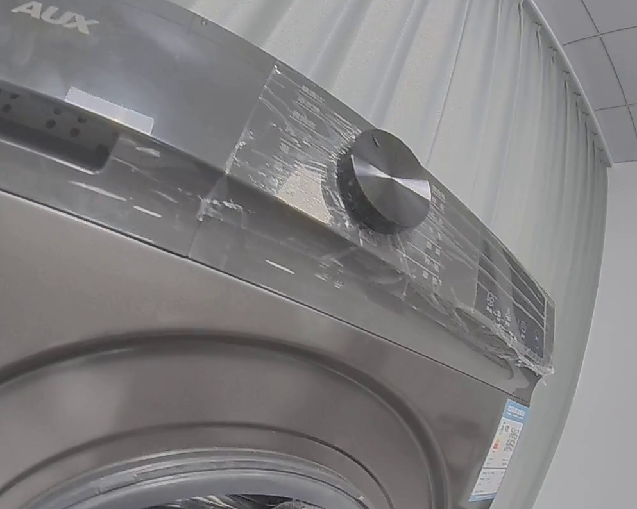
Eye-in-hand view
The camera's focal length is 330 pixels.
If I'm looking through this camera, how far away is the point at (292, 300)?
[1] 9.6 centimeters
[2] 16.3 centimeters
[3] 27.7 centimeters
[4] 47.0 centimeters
2
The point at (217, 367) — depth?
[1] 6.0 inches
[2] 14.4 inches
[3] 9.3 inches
1
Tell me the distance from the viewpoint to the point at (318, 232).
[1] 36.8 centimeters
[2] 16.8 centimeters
2
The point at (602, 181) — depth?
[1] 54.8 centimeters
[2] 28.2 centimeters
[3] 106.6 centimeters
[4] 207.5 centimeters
4
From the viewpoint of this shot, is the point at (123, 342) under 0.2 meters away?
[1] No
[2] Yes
2
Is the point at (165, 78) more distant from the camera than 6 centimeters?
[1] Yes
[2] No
1
